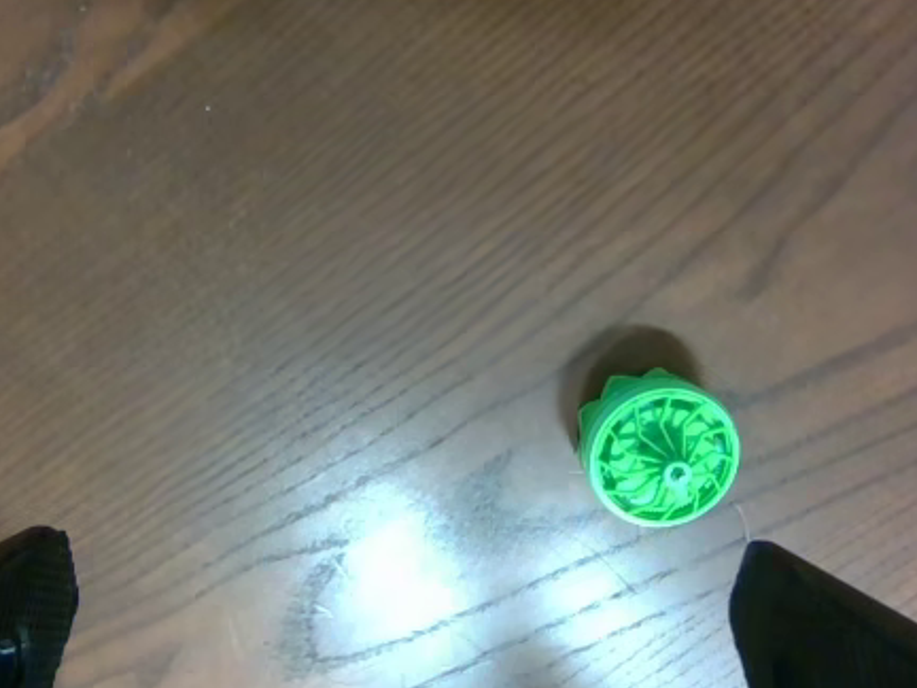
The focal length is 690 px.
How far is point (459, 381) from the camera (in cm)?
25.1
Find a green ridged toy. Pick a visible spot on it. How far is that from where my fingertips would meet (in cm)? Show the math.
Where the fingertips would meet: pixel (391, 592), depth ~ 9.5 cm
Green ridged toy: pixel (656, 427), depth ~ 22.8 cm
Ahead = object depth - fingertip depth = 22.8 - 9.5 = 13.3 cm
Right of the fingertips ~ 8.8 cm
Down from the fingertips ~ -0.5 cm
Distance = sqrt(ahead**2 + right**2 + down**2) = sqrt(13.3**2 + 8.8**2 + (-0.5)**2) = 16.0 cm
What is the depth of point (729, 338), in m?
0.244
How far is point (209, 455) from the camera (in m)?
0.260
